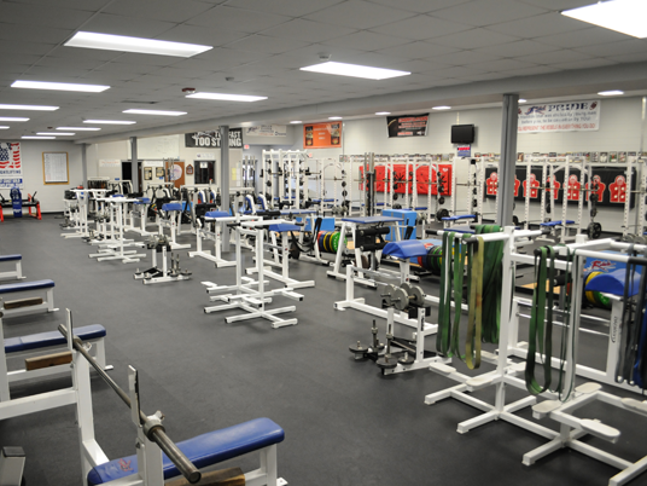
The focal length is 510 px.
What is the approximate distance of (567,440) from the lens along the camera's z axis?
3137mm

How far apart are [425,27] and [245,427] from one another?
9.92 ft

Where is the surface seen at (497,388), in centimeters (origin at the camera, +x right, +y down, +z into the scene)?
(118, 99, 346)

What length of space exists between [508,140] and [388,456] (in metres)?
4.39

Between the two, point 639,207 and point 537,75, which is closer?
point 537,75

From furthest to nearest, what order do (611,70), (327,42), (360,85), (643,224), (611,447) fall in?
(643,224) > (360,85) > (611,70) > (327,42) > (611,447)

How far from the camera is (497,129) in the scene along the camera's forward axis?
44.4 ft

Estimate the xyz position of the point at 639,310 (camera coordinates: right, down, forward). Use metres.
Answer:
(1.64, 0.35, 2.67)

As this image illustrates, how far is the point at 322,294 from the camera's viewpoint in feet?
22.5

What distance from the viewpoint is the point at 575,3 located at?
320 cm

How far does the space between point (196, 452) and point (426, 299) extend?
3.00m

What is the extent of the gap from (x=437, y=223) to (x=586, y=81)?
9568 mm

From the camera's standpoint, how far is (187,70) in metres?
5.39

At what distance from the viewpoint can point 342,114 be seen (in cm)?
843

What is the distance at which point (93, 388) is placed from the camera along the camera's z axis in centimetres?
390

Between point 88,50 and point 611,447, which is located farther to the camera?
point 88,50

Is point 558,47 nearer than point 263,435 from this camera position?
No

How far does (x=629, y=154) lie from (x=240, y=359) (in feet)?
29.2

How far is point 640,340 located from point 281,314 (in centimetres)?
385

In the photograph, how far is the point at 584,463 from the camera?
297cm

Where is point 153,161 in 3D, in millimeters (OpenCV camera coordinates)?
(-6125, -2940, 18101)

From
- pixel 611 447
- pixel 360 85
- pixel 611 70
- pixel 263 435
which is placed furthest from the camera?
pixel 360 85

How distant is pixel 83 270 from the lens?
8316 millimetres
